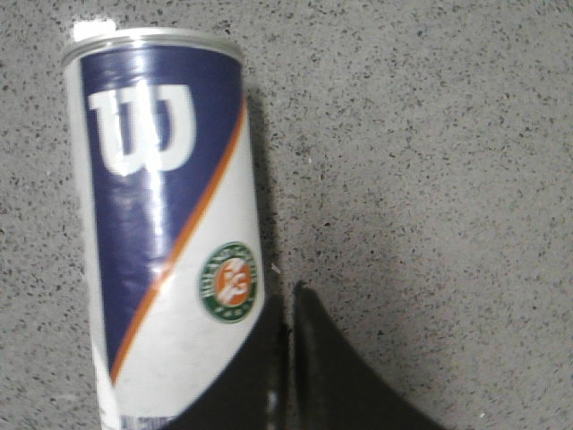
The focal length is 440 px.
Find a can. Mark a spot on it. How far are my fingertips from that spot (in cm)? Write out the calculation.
Where the fingertips would meet: pixel (294, 325), depth ≈ 11.7 cm
Can: pixel (159, 124), depth ≈ 14.4 cm
Forward = object depth − fingertip depth = 14.4 − 11.7 = 2.7 cm
Right of the fingertips ≈ -4.3 cm
Down from the fingertips ≈ -5.8 cm
Straight-line distance = √(forward² + right² + down²) = √(2.7² + (-4.3)² + (-5.8)²) = 7.7 cm
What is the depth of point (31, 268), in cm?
21.9
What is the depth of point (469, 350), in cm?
25.6
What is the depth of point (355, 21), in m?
0.245
